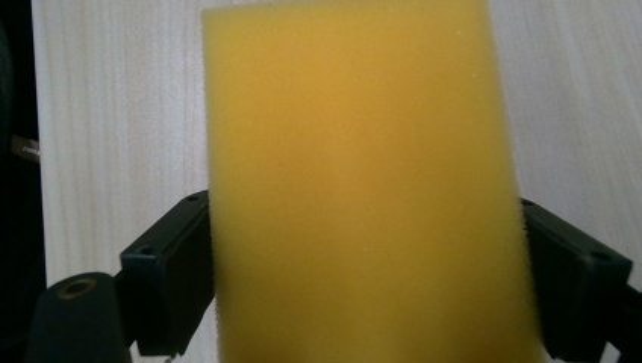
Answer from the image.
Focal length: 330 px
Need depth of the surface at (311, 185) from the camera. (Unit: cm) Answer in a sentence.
In this image, the depth of the surface at (311, 185) is roughly 7.0 centimetres.
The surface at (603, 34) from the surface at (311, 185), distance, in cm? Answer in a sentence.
The vector from the surface at (603, 34) to the surface at (311, 185) has a length of 11.5 centimetres.
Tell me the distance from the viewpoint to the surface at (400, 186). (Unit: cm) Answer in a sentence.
The distance from the camera to the surface at (400, 186) is 7.0 centimetres.
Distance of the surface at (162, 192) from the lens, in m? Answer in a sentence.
From where the picture was taken, the surface at (162, 192) is about 0.114 metres away.
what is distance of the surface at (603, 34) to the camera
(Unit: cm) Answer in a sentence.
The camera is separated from the surface at (603, 34) by 10.9 centimetres.
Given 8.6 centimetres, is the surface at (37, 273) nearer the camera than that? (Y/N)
N
